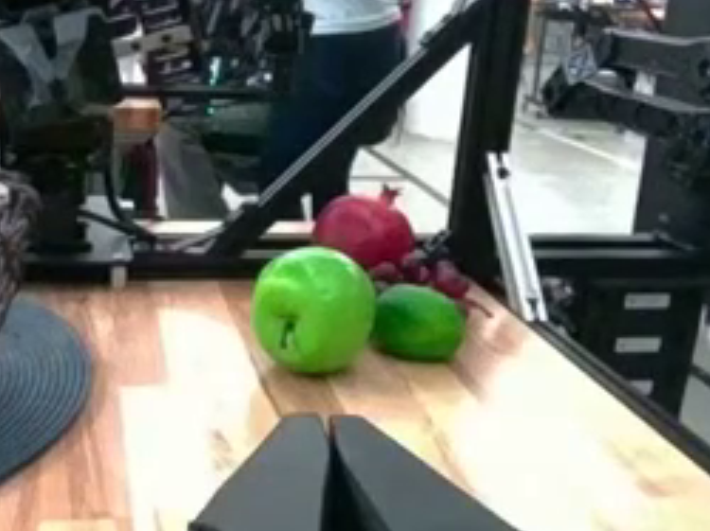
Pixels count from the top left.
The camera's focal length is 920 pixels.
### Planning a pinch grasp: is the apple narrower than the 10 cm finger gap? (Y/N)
Y

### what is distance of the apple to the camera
About 56.8 cm

